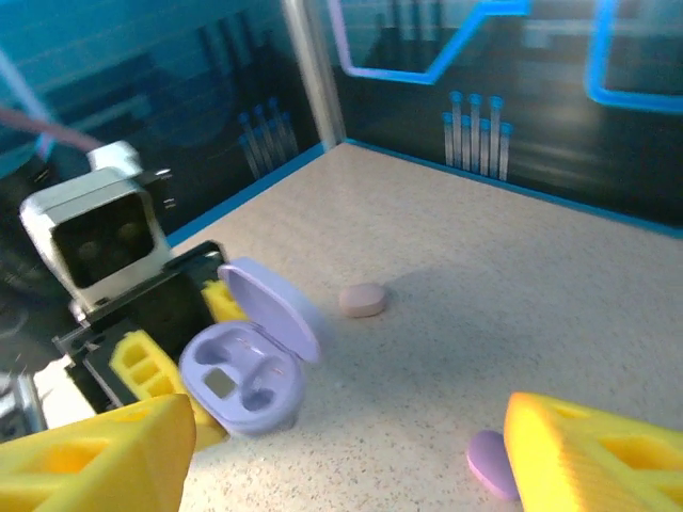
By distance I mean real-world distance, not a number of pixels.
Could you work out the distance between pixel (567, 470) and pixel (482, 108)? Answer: I'd say 68.4cm.
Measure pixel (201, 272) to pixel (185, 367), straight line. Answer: About 6.2cm.
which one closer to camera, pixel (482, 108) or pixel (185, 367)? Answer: That would be pixel (185, 367).
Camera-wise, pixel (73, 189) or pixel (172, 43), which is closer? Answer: Pretty sure it's pixel (73, 189).
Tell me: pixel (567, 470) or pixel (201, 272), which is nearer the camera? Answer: That's pixel (567, 470).
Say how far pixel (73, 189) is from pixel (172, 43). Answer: approx 65.0cm
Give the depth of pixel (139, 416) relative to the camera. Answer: That's 8.0cm.
